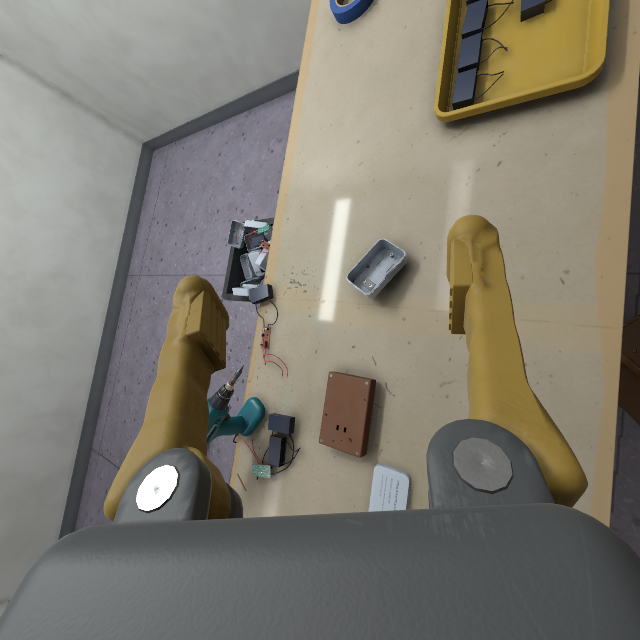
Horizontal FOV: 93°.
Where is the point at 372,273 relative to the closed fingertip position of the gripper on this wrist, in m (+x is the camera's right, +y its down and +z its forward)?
(0.094, -0.065, 0.417)

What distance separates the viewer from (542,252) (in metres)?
0.43

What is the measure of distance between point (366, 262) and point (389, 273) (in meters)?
0.06

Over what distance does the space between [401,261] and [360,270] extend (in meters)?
0.08

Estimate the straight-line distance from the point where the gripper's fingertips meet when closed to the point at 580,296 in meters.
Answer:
0.43

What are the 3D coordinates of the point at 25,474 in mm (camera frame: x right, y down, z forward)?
(-2156, 1131, 2200)

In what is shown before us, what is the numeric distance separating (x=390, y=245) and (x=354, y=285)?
9.7 cm

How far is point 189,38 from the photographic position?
64.40 inches

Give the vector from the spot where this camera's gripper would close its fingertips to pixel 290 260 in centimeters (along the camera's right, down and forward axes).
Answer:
(-6.9, -11.5, 54.7)

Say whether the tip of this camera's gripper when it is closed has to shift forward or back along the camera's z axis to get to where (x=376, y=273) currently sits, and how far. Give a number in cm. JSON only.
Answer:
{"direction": "forward", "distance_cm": 41.4}

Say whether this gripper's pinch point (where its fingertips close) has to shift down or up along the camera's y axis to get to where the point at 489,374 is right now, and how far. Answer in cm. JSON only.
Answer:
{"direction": "down", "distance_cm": 3.2}

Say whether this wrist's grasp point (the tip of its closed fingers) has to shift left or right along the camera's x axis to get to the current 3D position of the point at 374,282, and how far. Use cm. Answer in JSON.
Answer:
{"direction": "right", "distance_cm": 9.6}

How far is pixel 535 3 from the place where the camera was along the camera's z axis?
46.3 centimetres

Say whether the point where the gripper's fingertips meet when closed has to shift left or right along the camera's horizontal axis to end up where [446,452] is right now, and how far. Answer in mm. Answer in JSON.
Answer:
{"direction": "right", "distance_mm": 20}

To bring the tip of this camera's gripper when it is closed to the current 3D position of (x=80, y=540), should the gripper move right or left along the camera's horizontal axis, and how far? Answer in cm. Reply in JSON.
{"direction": "left", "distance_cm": 4.1}

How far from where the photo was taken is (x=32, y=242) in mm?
2132

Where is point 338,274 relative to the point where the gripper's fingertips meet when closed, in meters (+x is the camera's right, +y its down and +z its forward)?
(0.035, -0.072, 0.472)

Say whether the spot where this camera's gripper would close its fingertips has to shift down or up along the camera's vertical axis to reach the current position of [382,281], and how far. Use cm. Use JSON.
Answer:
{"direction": "up", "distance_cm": 4.5}

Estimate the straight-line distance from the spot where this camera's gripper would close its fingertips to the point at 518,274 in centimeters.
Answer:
42.3

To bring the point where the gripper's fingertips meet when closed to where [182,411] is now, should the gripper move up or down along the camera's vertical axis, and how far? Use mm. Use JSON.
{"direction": "down", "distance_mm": 46}
